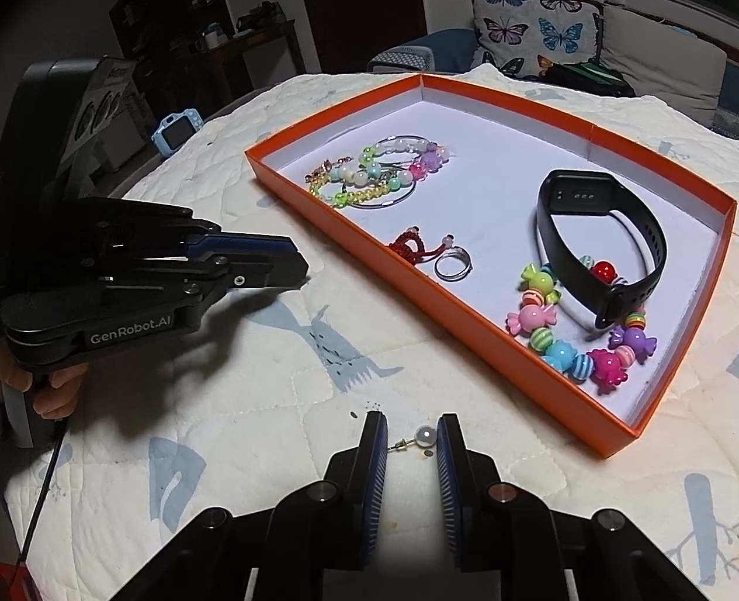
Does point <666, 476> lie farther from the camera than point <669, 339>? No.
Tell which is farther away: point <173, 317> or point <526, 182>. Point <526, 182>.
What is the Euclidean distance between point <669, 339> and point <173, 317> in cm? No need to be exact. 20 cm.
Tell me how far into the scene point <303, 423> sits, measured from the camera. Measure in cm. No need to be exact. 14 cm.
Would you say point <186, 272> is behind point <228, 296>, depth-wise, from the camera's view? No.
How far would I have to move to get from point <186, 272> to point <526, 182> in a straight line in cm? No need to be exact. 20 cm.
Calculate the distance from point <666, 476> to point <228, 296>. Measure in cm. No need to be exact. 22 cm.
